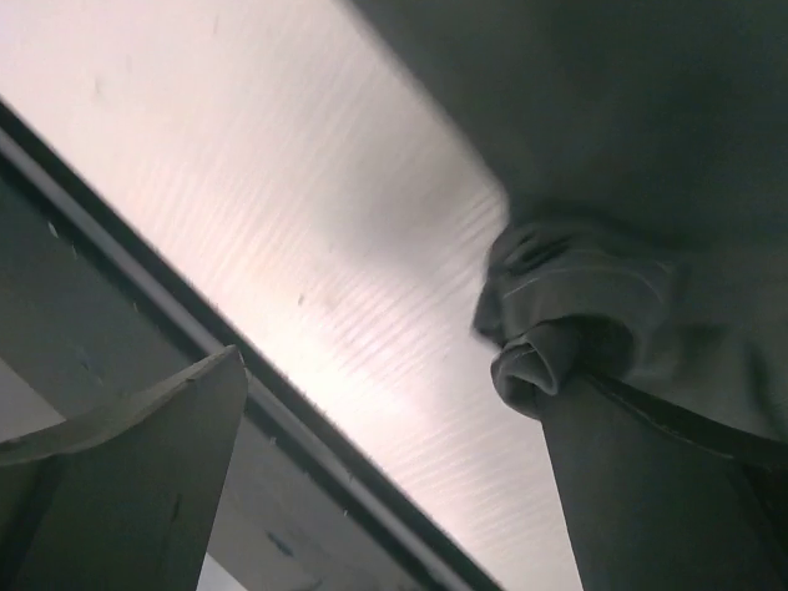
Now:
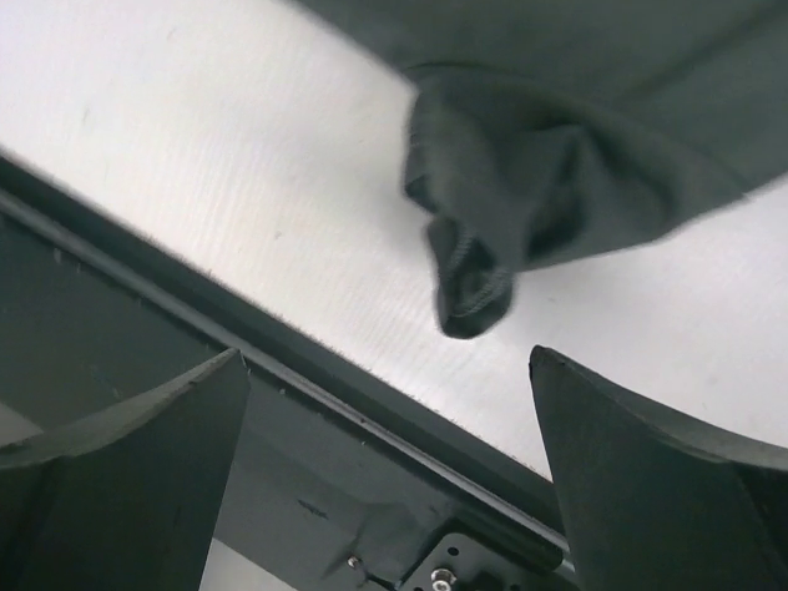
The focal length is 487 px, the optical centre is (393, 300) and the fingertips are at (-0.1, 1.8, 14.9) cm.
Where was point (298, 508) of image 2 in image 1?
[266, 539]
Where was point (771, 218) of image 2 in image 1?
out of view
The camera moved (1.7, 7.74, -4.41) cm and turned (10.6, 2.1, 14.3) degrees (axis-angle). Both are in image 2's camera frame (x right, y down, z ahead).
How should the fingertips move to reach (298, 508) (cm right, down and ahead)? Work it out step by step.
Match in image 1: (266, 539)
Lens distortion: small
Corrected for the turn = (266, 539) rotated by (-10.6, -2.1, -14.3) degrees = (314, 697)
Shift in y = 697 − 508 = 189 px
Pixels from centre = 697 − 300 = 397 px
Depth = (focal length × move down − pixels from centre × move ahead) ÷ shift = (487 × 7.74 − 397 × (-4.41)) ÷ 189 = (3769.38 − (-1750.77)) ÷ 189 = 5520.15 ÷ 189 = 29.2 cm
Right of the camera = (x − centre x) × depth ÷ focal length = (298 − 393) × 29.2 ÷ 487 = -5.7 cm
Down from the camera = (y − centre y) × depth ÷ focal length = (508 − 300) × 29.2 ÷ 487 = 12.5 cm
Offset = (right, down, depth) − fingertips = (-5.7, 12.5, 29.2) − (-0.1, 1.8, 14.9) = (-5.6, 10.7, 14.3) cm
Between the fingers? no
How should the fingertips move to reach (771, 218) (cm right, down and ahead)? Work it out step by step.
Match in image 1: out of view, so can't triangulate
Estimated depth ≈ 18.6 cm
Right of the camera ≈ 14.7 cm
Down from the camera ≈ -3.2 cm
Offset = (right, down, depth) − fingertips = (14.7, -3.2, 18.6) − (-0.1, 1.8, 14.9) = (14.8, -5.0, 3.7) cm
Between the fingers? no
